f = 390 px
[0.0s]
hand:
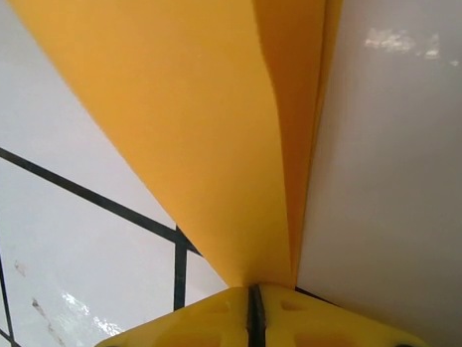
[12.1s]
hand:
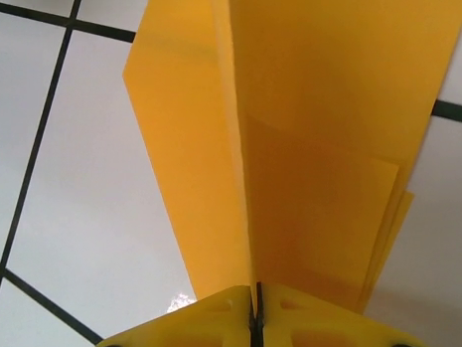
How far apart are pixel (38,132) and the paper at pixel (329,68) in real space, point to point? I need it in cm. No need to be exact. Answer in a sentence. distance from pixel (38,132) to the paper at pixel (329,68) is roughly 11 centimeters
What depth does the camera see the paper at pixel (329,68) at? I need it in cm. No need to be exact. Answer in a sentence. The camera sees the paper at pixel (329,68) at a depth of 10 centimeters.
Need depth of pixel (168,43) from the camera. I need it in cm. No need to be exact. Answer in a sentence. In this image, the depth of pixel (168,43) is roughly 13 centimeters.
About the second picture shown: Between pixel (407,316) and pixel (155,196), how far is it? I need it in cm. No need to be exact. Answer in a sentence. Pixel (407,316) lies at a distance from pixel (155,196) of about 8 centimeters.
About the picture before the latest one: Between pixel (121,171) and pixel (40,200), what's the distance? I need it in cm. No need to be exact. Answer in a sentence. Measured point to point, pixel (121,171) and pixel (40,200) are 5 centimeters apart.
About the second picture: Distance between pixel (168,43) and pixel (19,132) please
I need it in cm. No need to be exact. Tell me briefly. Between pixel (168,43) and pixel (19,132), the distance is 8 centimeters.
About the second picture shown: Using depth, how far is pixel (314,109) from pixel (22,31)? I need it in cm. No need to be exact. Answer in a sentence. The real-world distance between pixel (314,109) and pixel (22,31) is approximately 13 centimeters.
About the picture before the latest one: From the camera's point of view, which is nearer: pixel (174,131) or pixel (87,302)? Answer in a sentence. For pixel (174,131) versus pixel (87,302), closer to the camera is pixel (174,131).
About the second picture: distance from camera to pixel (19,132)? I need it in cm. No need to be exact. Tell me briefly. Pixel (19,132) appears at a camera distance of 16 centimeters.
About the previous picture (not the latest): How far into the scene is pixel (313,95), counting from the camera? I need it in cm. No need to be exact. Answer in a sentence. The distance from the camera to pixel (313,95) comes out to 7 centimeters.
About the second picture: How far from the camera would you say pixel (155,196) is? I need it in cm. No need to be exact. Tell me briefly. The distance between the lens and pixel (155,196) is 13 centimeters.
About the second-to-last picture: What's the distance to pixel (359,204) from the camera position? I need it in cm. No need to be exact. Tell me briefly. The camera is separated from pixel (359,204) by 7 centimeters.
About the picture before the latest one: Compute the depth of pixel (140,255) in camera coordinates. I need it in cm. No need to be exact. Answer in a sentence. The estimated depth of pixel (140,255) from the camera is 11 centimeters.
